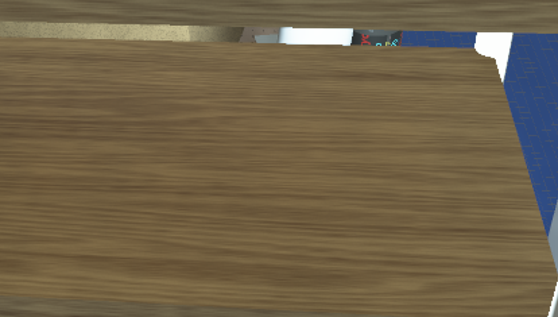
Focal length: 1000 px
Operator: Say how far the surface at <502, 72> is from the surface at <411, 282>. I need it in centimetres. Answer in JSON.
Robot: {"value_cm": 19.5}
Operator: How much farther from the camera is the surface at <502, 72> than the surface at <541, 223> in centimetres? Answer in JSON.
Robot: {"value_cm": 11.9}
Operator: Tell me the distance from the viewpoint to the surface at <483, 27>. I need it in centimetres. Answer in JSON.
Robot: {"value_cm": 33.0}
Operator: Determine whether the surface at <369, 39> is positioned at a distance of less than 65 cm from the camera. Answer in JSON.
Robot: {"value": false}
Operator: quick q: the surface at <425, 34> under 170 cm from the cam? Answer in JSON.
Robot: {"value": false}
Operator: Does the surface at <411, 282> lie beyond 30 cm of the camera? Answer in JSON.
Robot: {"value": true}
